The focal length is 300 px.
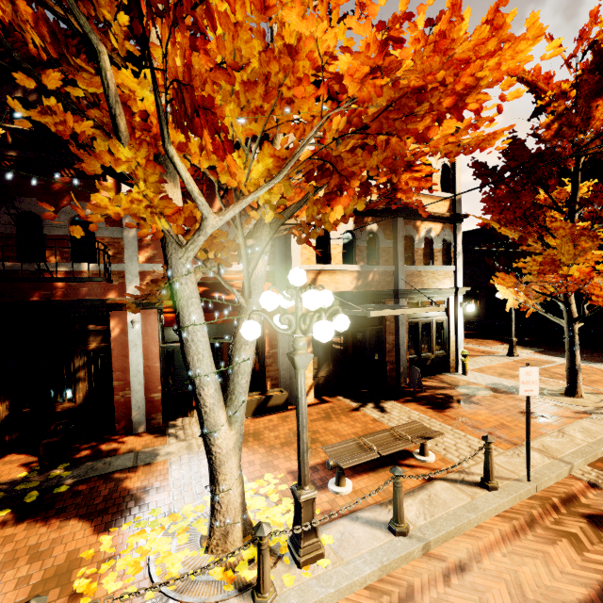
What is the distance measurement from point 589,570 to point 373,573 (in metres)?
2.68

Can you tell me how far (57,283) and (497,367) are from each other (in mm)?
15368

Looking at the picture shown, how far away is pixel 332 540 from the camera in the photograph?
4098 mm

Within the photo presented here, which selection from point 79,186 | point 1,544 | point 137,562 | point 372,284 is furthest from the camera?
point 372,284

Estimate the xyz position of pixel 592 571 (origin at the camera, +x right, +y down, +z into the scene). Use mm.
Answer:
(3578, 3322, 3711)

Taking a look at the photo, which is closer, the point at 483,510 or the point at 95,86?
the point at 95,86

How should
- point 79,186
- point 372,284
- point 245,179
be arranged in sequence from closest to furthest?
point 245,179 → point 79,186 → point 372,284

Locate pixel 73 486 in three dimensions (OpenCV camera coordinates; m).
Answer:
(-4.17, 3.39, 5.52)

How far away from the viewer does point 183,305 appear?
3.69m

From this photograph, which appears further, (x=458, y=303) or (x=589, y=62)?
(x=458, y=303)

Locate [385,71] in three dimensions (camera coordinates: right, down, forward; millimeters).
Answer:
(774, -2115, 2768)

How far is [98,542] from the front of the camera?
167 inches

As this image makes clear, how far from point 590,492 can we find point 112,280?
10540 millimetres

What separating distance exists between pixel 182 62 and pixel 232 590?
16.6 ft

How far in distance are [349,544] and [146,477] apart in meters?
3.97

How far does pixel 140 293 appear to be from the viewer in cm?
775

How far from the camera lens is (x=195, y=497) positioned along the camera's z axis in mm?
5086

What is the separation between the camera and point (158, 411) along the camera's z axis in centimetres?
796

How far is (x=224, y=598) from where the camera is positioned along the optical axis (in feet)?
11.0

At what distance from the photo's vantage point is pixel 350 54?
2.69m

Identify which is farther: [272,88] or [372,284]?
[372,284]

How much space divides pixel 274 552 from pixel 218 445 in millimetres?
1583

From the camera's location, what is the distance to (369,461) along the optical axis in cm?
604
